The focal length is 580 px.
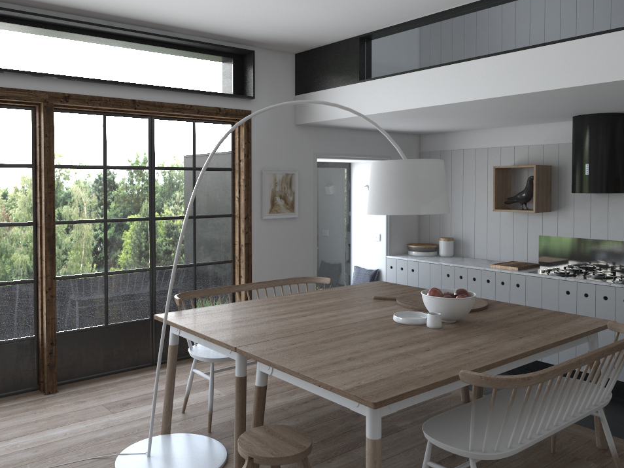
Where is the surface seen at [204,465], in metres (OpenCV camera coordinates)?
(-0.59, 1.27, 3.23)

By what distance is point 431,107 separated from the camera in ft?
14.7

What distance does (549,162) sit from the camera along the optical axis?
571 cm

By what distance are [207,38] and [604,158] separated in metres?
3.55

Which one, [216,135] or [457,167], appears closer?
[216,135]

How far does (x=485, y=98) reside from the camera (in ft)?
13.3

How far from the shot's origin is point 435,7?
13.7ft

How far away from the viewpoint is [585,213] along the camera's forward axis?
5485mm

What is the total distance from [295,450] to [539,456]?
1.72 m

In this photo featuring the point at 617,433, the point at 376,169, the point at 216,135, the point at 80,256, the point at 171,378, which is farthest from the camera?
the point at 216,135

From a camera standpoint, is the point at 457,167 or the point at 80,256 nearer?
the point at 80,256

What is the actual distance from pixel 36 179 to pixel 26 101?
582 mm

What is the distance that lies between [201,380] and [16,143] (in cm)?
230

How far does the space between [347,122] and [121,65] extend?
2.13 meters

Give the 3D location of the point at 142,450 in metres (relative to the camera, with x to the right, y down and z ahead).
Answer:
(-0.99, 1.26, 3.40)

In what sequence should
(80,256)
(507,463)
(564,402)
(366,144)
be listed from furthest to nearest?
1. (366,144)
2. (80,256)
3. (507,463)
4. (564,402)

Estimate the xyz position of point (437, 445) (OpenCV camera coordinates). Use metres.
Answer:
(0.54, 0.90, 2.55)

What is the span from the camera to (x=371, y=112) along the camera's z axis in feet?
16.0

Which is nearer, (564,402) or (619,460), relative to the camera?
(564,402)

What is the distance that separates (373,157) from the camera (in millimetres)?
6388

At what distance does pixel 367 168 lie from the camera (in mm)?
6780

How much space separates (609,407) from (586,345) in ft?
1.89

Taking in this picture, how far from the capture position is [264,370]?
2821mm
